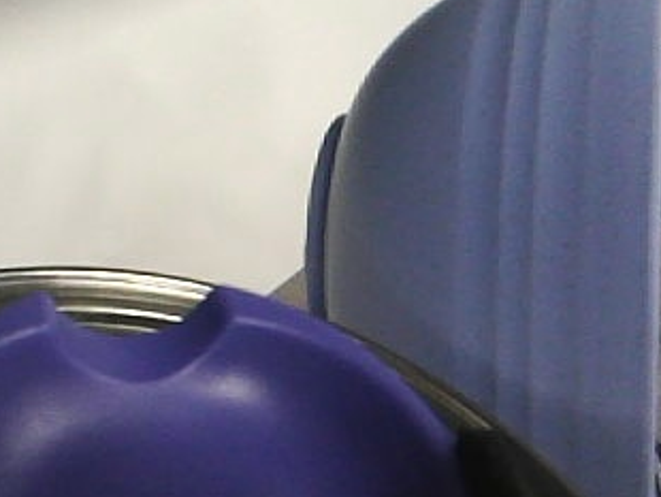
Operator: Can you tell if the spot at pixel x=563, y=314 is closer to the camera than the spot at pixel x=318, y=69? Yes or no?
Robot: Yes
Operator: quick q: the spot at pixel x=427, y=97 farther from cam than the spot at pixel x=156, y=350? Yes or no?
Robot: Yes
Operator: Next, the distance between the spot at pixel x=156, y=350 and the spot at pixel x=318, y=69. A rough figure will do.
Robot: 56cm
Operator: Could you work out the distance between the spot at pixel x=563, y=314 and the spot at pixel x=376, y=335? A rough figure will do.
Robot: 4cm
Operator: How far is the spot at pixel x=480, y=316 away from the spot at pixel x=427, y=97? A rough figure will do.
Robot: 5cm
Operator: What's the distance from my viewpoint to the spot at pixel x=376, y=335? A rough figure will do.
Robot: 22cm
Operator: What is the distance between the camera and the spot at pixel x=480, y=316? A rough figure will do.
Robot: 21cm
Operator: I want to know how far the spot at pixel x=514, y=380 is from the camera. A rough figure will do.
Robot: 20cm
